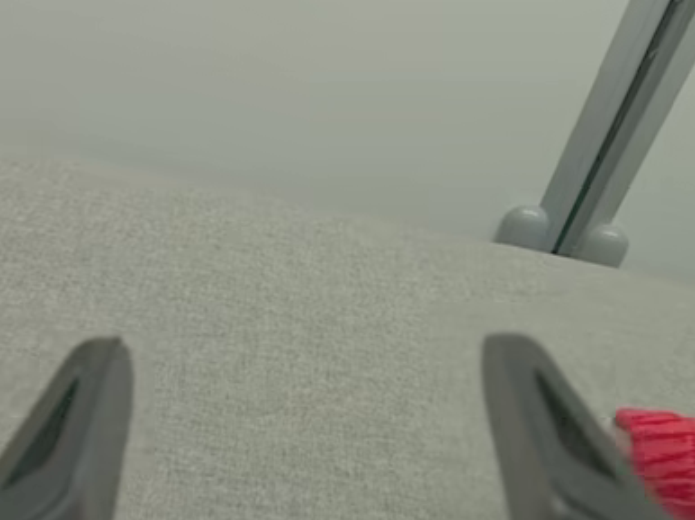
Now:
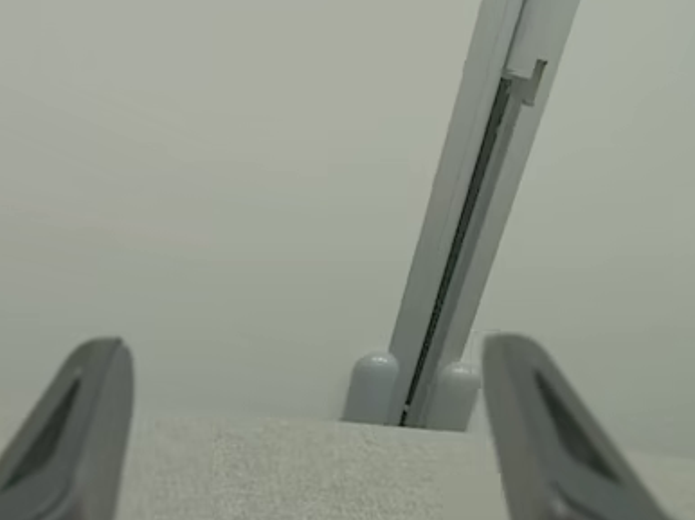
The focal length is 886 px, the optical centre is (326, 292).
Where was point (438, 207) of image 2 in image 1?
[615, 59]
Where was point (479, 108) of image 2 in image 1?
out of view
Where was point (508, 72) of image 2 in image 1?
out of view
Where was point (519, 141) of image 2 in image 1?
out of view
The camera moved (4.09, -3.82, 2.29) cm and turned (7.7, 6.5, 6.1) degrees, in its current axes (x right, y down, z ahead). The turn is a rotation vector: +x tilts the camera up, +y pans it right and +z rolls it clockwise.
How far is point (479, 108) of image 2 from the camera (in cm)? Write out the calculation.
Match in image 1: out of view, so can't triangulate
Depth ≈ 67.2 cm
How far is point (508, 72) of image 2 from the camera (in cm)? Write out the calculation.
Match in image 1: out of view, so can't triangulate
Depth ≈ 66.7 cm
